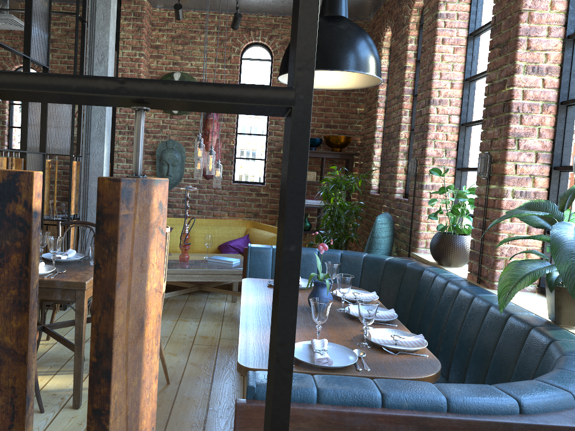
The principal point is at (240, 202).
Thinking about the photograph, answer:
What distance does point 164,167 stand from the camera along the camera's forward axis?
20.1 feet

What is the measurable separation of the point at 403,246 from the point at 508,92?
1.85m

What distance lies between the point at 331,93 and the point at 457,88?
2427mm

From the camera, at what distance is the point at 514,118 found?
262cm

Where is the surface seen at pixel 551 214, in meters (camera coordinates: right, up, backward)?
(1.30, -0.05, -2.07)

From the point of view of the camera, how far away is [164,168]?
6.13 m

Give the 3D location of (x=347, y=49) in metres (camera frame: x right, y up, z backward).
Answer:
(0.49, 0.70, -2.27)

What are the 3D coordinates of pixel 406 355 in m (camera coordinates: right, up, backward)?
(0.69, -0.63, -2.05)

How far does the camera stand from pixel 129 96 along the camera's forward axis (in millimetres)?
265

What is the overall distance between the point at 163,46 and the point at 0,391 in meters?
6.23

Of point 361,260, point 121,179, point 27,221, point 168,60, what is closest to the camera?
point 121,179

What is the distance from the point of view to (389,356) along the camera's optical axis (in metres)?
2.03

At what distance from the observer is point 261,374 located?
1.38 m

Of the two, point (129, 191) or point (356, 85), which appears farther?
point (356, 85)

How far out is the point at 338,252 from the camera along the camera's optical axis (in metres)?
3.71

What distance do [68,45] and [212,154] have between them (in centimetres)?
287

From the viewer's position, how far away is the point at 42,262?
9.62 ft

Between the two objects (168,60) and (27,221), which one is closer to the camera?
(27,221)

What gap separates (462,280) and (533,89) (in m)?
1.12

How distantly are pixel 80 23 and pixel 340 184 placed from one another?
381cm

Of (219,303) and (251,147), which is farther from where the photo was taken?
(251,147)

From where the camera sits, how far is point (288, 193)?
27 centimetres

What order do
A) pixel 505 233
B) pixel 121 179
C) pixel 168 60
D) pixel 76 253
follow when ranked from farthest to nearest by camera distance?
pixel 168 60 > pixel 76 253 > pixel 505 233 > pixel 121 179
